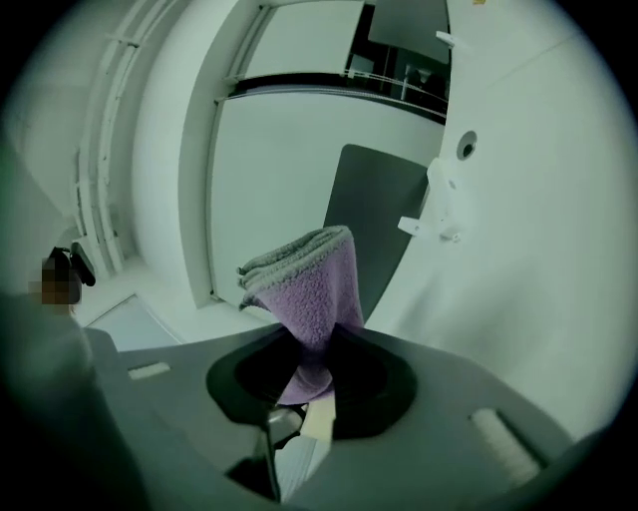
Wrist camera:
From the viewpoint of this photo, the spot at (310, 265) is 84 mm away.
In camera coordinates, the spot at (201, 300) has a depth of 956 mm.
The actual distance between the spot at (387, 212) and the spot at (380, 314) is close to 316 mm.
